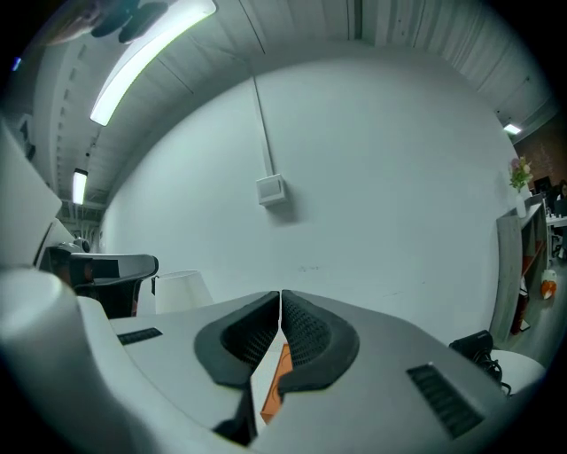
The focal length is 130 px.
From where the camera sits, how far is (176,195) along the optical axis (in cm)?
60.3

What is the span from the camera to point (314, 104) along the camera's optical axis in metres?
0.448

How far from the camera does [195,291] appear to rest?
0.336 meters

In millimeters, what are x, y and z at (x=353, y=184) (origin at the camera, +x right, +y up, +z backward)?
(228, 128, -386)

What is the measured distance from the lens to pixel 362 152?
1.259 ft

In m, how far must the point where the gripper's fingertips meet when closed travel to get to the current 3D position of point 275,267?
0.332

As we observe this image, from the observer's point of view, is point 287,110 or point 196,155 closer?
point 287,110

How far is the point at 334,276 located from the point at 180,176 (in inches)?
33.80

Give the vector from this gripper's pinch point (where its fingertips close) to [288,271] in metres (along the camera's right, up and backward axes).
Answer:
(0.030, -0.096, -0.308)

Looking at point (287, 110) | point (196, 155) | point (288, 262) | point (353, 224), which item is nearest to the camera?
point (353, 224)

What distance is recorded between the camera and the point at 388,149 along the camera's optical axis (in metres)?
0.359

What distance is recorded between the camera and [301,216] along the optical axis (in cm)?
42.0

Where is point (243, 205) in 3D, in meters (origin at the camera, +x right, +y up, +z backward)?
(-0.139, 0.073, -0.481)

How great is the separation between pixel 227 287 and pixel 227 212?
29.2 cm

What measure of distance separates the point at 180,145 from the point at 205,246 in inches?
27.02

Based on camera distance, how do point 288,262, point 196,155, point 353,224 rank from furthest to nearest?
1. point 196,155
2. point 288,262
3. point 353,224

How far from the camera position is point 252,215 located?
46.6 cm

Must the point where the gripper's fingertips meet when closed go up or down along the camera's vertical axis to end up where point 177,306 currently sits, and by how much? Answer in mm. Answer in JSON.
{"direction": "down", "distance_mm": 175}

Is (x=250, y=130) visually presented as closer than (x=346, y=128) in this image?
No

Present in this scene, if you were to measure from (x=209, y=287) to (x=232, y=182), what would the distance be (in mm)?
447

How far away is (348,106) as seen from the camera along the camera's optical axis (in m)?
0.409

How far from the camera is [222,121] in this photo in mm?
570

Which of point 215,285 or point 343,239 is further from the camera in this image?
point 215,285

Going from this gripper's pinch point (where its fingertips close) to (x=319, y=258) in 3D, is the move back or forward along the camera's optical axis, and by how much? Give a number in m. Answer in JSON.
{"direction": "forward", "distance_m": 0.287}

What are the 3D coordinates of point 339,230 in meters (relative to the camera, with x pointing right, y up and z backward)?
(0.177, -0.017, -0.385)

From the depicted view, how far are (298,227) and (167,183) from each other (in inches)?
31.70

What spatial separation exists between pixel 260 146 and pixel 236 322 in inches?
22.21
